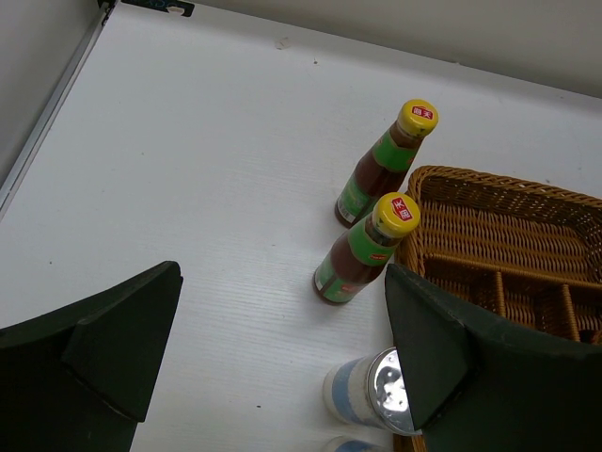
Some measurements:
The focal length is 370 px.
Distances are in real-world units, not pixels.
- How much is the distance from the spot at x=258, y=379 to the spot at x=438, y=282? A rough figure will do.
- 24 cm
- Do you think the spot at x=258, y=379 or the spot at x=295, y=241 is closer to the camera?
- the spot at x=258, y=379
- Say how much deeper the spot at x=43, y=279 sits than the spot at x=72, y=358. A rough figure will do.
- 31 cm
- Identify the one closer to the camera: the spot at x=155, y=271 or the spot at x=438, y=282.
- the spot at x=155, y=271
